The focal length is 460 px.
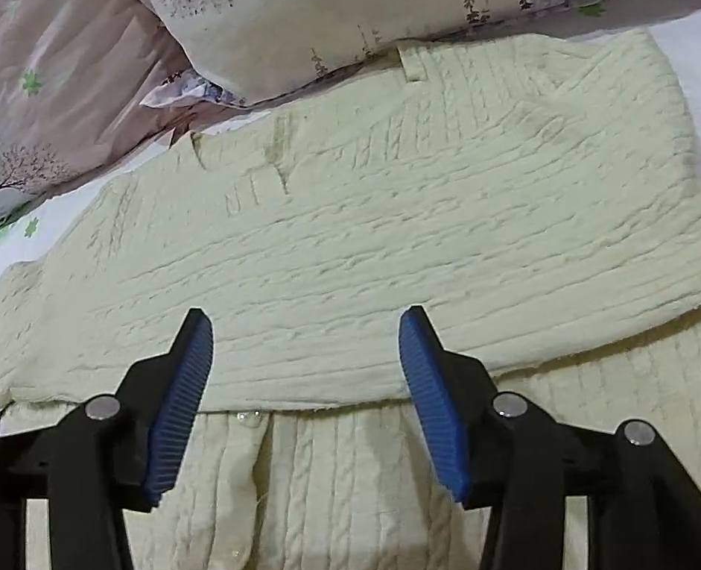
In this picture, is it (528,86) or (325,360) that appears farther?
(528,86)

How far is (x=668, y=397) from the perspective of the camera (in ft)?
0.408

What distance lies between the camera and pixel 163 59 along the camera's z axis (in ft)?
1.149

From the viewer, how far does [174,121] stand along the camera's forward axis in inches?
14.95

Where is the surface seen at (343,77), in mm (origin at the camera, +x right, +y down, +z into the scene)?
(-3, -146, 302)

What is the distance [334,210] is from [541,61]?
0.151 meters

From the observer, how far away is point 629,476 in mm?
66

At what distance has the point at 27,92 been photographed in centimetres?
30.8

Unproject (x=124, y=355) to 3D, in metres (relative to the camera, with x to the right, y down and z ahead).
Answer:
(-0.123, 0.043, 0.230)

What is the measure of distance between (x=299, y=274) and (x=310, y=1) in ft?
0.560

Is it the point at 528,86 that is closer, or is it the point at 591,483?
the point at 591,483

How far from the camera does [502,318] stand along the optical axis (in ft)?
0.545

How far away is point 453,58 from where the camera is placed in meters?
0.257

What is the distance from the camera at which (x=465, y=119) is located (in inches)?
8.97

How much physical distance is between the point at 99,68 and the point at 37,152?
0.367ft

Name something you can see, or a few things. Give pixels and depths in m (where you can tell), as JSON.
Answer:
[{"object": "button placket", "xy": [238, 506], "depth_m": 0.159}, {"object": "cream cable-knit cardigan", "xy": [459, 228]}]

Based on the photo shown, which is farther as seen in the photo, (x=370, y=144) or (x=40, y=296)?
(x=40, y=296)

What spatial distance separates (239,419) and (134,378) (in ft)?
0.326
